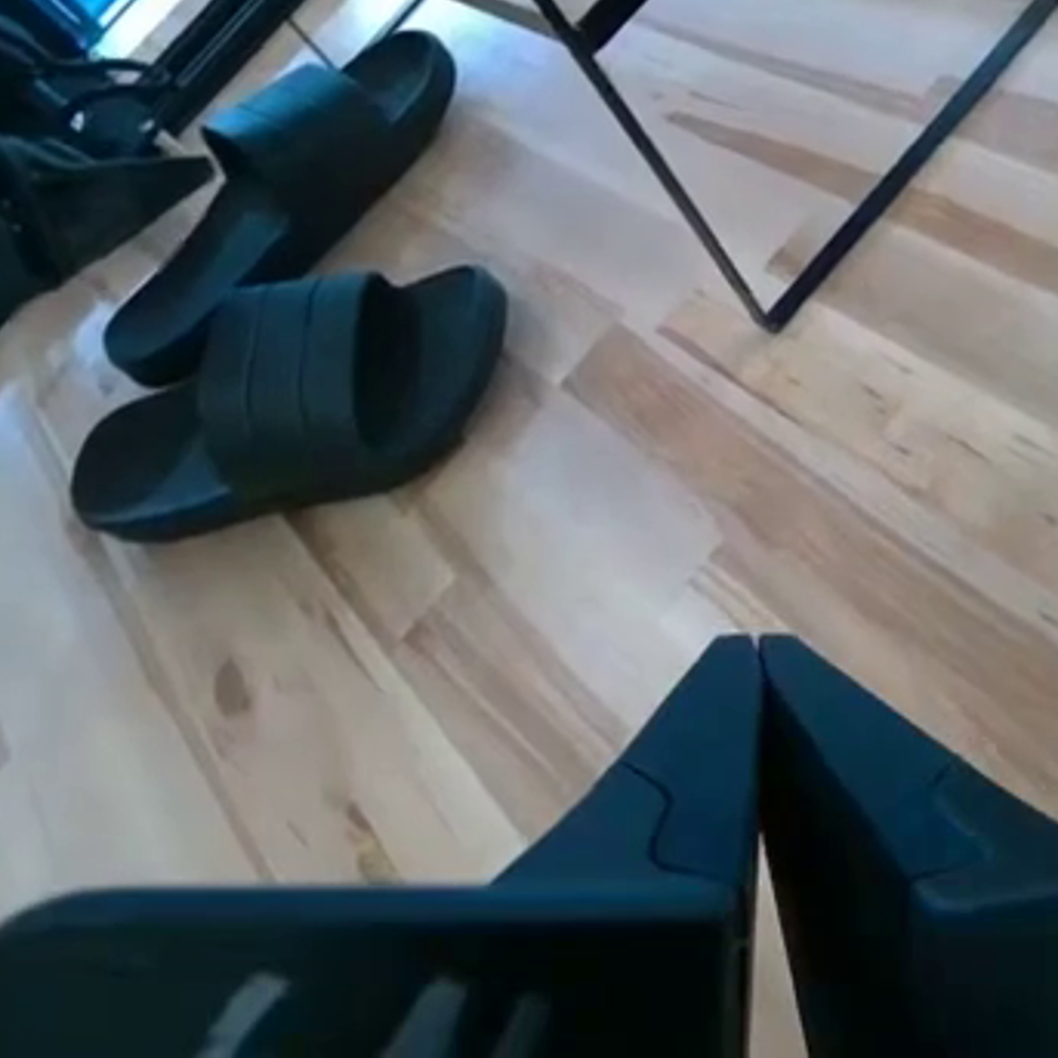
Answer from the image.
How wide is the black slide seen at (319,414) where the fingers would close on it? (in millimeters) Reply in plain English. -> From the image, the width of the black slide seen at (319,414) is estimated at 101 mm.
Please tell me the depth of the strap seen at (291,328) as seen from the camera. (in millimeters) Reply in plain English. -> The camera is separated from the strap seen at (291,328) by 440 mm.
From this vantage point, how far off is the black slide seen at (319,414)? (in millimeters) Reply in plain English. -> The estimated depth of the black slide seen at (319,414) from the camera is 428 mm.
